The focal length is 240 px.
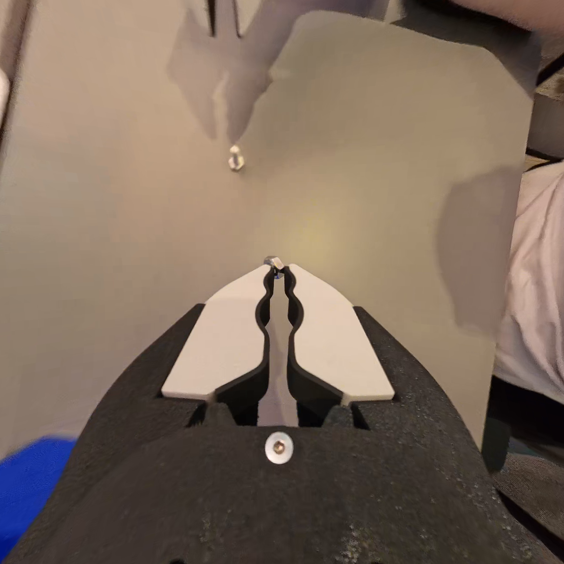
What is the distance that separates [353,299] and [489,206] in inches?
7.84

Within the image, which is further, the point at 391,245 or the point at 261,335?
the point at 391,245

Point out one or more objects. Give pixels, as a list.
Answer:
- small silver nut (273, 263)

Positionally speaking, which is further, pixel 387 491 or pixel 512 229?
pixel 512 229

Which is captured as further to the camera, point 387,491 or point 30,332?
point 30,332

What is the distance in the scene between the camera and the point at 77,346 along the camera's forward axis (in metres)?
0.25

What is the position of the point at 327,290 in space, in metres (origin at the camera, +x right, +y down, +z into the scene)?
(0.020, 0.004, 0.106)

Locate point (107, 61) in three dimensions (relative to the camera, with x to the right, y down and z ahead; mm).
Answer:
(-190, -240, 257)

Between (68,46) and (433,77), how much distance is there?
0.41 metres

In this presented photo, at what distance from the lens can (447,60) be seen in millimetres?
282

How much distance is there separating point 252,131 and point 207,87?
0.07m

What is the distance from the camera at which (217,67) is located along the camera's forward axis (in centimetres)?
26.5

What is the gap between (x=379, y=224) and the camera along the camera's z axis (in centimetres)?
27.4

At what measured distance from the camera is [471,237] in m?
0.28

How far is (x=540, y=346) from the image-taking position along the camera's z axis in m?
0.28

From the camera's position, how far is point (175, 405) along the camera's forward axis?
0.198 feet

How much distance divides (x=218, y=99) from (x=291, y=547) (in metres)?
0.34

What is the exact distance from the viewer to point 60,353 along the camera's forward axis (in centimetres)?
24.8
